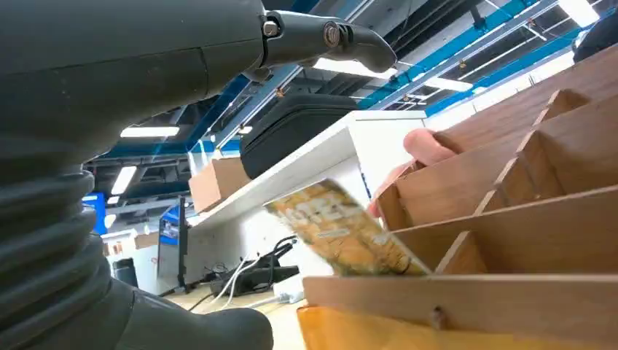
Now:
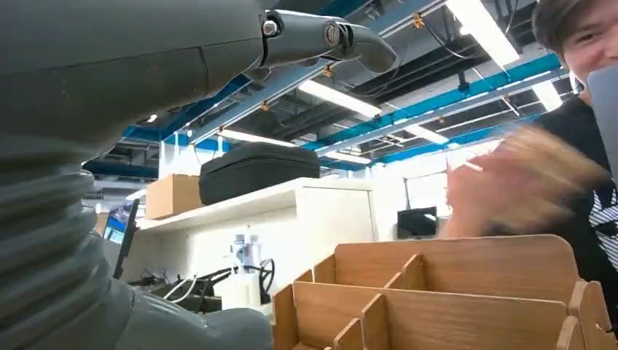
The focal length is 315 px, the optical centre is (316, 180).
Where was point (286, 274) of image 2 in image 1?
hidden
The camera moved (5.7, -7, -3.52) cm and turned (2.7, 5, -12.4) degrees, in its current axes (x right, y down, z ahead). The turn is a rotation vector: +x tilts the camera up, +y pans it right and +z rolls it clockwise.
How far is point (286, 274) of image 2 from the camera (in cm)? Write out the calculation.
In image 1: hidden, so can't triangulate
Depth ≈ 74.3 cm
